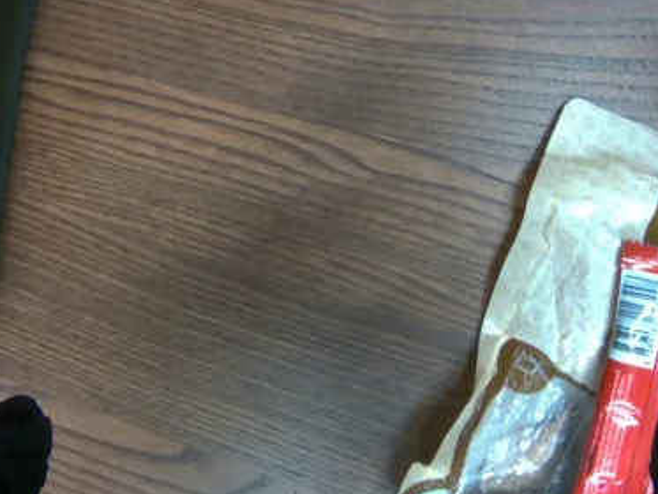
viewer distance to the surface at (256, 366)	10.5 inches
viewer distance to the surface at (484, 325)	9.3 inches
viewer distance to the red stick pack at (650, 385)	7.8 inches
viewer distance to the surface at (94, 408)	11.3 inches
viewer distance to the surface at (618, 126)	8.8 inches
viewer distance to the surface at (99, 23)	10.4 inches
